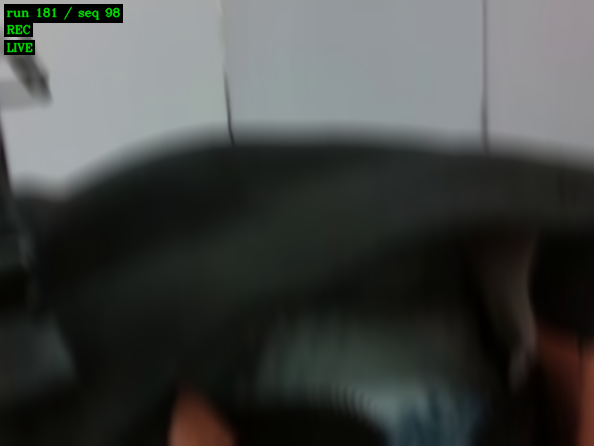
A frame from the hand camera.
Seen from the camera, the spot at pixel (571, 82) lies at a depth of 62.3 cm.
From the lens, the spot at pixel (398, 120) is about 77.6 cm away.
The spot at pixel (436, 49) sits 72.3 cm from the camera.
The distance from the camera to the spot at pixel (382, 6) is 76.6 cm.
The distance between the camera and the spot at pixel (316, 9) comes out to 83.9 cm.
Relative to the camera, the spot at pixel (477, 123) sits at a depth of 70.2 cm.
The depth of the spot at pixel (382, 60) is 77.9 cm.
